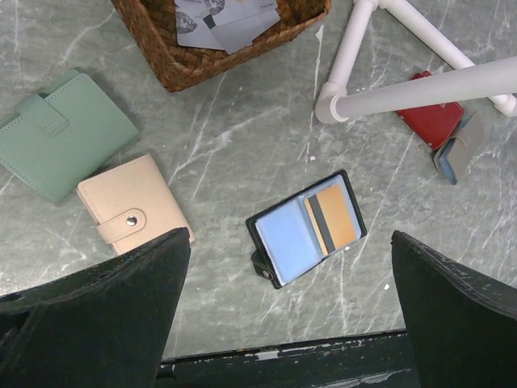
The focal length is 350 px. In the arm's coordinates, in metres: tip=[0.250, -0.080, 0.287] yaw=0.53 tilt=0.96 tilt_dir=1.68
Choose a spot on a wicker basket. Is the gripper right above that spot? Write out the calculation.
Wicker basket: pixel (151, 28)
Where the gripper would land: (177, 202)
Offset right in the image ≈ -0.033 m
Offset up in the image ≈ 0.151 m
Image right, in the arm's axes = (cos(yaw), sin(yaw)) = (cos(0.53), sin(0.53)) = (0.863, 0.506)
Image up, in the arm's axes = (-sin(yaw), cos(yaw)) = (-0.506, 0.863)
Move = offset right · image right + offset up · image up = -0.033 · (0.863, 0.506) + 0.151 · (-0.506, 0.863) = (-0.105, 0.114) m
New position = tip + move = (0.250, -0.080) + (-0.105, 0.114) = (0.145, 0.034) m
Length of the move = √((-0.105)² + 0.114²) = 0.155 m
Lined up (within 0.02 m)? 0.155 ≥ 0.02, so no
